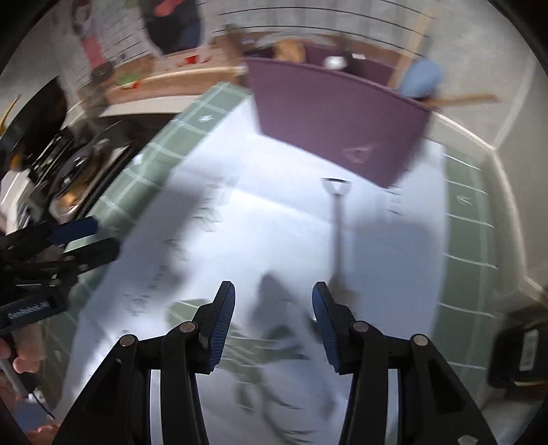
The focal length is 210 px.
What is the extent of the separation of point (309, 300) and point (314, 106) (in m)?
0.166

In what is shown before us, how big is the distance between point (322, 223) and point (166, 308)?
152 mm

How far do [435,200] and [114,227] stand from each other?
0.356 m

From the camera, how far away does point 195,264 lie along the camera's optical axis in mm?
169

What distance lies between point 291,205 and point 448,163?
22.0 centimetres

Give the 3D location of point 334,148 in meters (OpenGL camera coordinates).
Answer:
(0.062, 0.085, -0.194)

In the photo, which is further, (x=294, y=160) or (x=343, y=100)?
(x=294, y=160)

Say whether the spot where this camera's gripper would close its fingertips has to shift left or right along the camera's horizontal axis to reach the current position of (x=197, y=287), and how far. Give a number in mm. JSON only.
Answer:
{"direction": "left", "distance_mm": 63}

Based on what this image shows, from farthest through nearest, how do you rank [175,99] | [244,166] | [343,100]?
[175,99]
[244,166]
[343,100]

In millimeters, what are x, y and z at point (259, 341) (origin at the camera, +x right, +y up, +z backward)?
(-10, -78, -138)

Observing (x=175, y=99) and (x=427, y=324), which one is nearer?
(x=427, y=324)

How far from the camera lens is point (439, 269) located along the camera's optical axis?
145 millimetres

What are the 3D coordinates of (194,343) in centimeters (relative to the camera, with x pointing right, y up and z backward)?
(-3.0, -4.2, -6.8)

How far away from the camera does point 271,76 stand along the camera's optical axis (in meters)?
0.159

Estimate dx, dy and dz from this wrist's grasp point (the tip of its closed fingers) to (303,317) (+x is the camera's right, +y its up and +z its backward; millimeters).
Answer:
(21, -25, -14)

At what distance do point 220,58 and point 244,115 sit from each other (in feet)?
0.445

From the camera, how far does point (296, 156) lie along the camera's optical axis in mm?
219

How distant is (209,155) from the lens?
8.87 inches

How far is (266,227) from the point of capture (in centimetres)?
18.0

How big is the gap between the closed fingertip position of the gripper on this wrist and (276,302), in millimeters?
27

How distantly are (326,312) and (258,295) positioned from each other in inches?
3.03

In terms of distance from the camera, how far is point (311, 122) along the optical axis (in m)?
0.183

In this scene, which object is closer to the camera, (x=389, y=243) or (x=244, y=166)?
(x=389, y=243)

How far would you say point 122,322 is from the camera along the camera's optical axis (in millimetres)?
144

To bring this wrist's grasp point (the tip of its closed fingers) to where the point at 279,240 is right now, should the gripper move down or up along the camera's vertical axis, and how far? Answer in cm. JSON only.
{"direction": "up", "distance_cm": 3.0}

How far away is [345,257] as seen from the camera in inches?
6.39

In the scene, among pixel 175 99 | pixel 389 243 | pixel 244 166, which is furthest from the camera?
pixel 175 99
